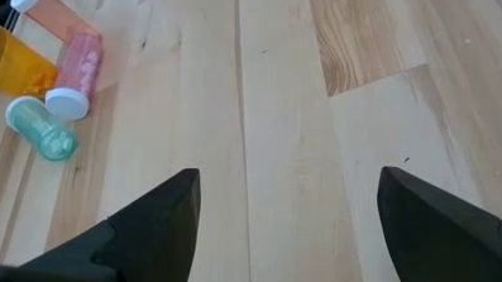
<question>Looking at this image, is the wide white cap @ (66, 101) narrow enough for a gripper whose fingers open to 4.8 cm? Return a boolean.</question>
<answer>True</answer>
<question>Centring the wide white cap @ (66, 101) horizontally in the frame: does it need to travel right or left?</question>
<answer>right</answer>
